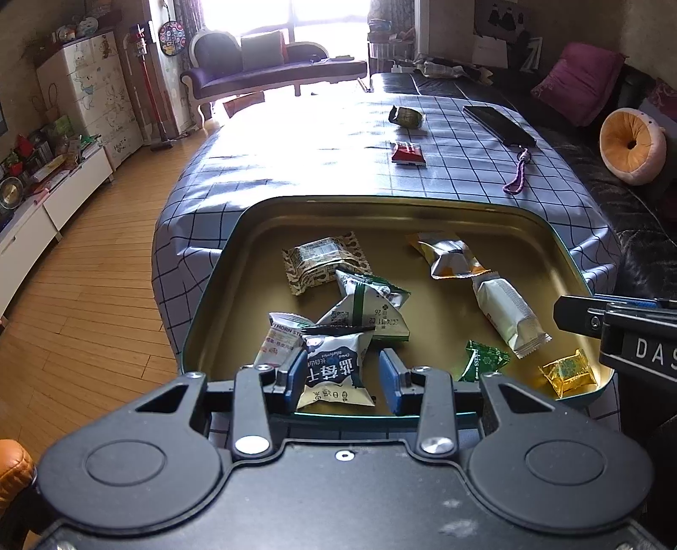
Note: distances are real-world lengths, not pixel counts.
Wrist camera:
> Tell me the distance between point [195, 56] and point [437, 298].
I'd say 125.7 inches.
> Going by depth from the camera, is point [470, 131] the nearer one relative to point [585, 234]?
nope
> Give me the depth of point [437, 298].
Maybe 9.9 inches.
> Point [323, 444] — depth?
I'd estimate 2.5 inches.
> What distance separates point [136, 157] from the camera?
Maybe 86.3 inches.
> Please verify whether the lens is less than 40 inches from point [195, 56].
nope
> Estimate the real-world distance between point [470, 131] and point [323, 444].
The distance is about 22.6 inches.
